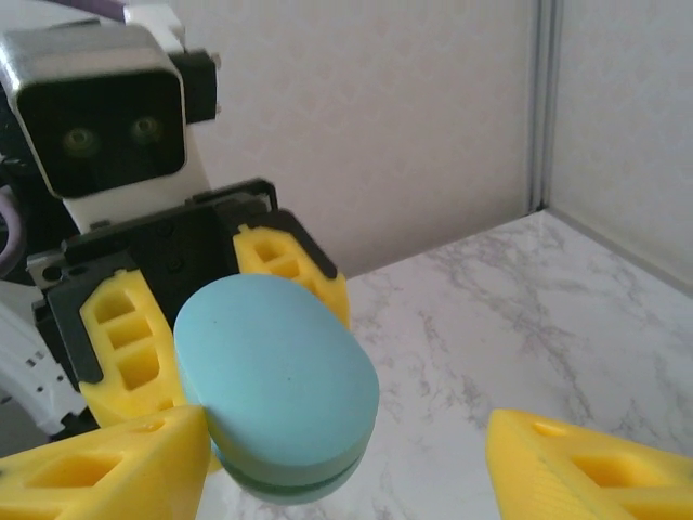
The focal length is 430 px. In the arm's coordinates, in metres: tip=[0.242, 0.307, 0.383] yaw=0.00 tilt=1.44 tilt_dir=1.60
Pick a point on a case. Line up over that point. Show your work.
Case: pixel (276, 385)
Where the gripper would land: (348, 425)
Error right in the image ~ -0.014 m
Error up in the image ~ 0.006 m
Image right, in the arm's axes = (cos(yaw), sin(yaw)) = (cos(0.00), sin(0.00)) = (1.000, 0.000)
Image up, in the arm's axes = (-sin(yaw), cos(yaw)) = (0.000, 1.000)
Move = error right * image right + error up * image up = -0.014 * (1.000, 0.000) + 0.006 * (0.000, 1.000) = (-0.014, 0.006) m
Target = tip + move = (0.242, 0.307) + (-0.014, 0.006) = (0.228, 0.313) m
Length of the move = sqrt((-0.014)**2 + 0.006**2) = 0.015 m
Lined up before the move (within 0.02 m)? 0.015 < 0.02, so yes
